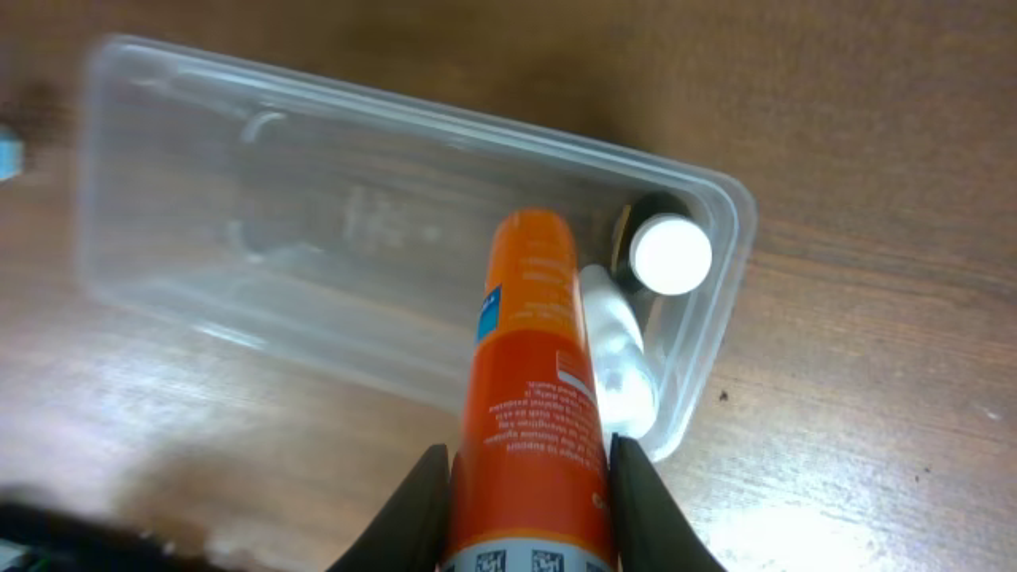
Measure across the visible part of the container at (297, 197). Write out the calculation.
Real size ≈ 19.6 cm
Opposite edges: (365, 384), (432, 104)
Apparent size = √((432 − 365)² + (384 − 104)²) = 288 px
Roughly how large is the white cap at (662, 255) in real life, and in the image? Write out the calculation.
Real size ≈ 3.1 cm
Opposite edges: (630, 255), (711, 255)
Apparent size = 711 − 630 = 81 px
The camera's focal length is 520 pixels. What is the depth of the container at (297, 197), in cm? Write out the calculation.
Distance = focal length × real size / apparent size = 520 × 19.6 / 288 = 35.4 cm
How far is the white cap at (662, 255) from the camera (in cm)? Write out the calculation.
Distance = focal length × real size / apparent size = 520 × 3.1 / 81 = 19.9 cm
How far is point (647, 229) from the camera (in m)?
0.208
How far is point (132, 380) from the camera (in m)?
0.398
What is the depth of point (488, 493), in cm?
7.3
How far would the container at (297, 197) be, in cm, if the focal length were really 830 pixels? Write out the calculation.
Distance = focal length × real size / apparent size = 830 × 19.6 / 288 = 56.5 cm
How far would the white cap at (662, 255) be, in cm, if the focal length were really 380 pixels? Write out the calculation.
Distance = focal length × real size / apparent size = 380 × 3.1 / 81 = 14.5 cm
